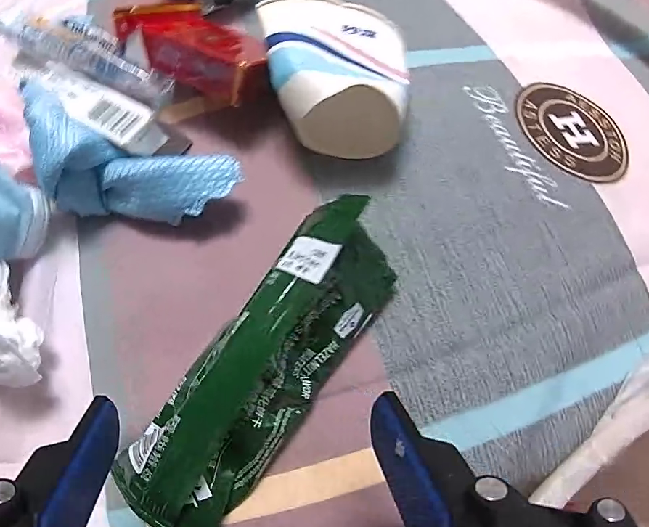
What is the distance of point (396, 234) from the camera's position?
0.663 feet

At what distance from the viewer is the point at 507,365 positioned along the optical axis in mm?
176

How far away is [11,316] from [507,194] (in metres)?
0.239

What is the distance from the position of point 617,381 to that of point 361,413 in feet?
0.409

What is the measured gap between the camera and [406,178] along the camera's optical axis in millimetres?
216

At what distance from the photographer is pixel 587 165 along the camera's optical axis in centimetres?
22.5

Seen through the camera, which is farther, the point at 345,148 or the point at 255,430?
the point at 345,148

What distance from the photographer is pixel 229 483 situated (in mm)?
146

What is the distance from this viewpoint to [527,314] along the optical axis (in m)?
0.187

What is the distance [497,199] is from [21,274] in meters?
0.243

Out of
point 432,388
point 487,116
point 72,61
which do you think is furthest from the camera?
point 487,116

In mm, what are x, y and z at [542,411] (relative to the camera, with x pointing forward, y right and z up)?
(167, 95, -60)

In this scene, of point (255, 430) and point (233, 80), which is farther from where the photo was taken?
point (233, 80)

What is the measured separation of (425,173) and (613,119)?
0.157 meters

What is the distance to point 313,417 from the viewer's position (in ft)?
0.547

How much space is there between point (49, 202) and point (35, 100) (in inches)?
2.08

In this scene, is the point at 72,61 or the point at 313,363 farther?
the point at 72,61

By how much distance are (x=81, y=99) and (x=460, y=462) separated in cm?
22.1

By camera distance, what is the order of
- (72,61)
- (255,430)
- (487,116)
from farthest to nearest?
(487,116) → (72,61) → (255,430)

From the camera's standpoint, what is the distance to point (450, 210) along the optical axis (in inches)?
8.21

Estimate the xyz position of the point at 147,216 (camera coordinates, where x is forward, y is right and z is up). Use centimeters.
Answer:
(19.4, -8.1, 2.2)

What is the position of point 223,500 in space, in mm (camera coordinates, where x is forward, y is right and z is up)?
(145, -35, -87)

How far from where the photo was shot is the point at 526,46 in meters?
0.270
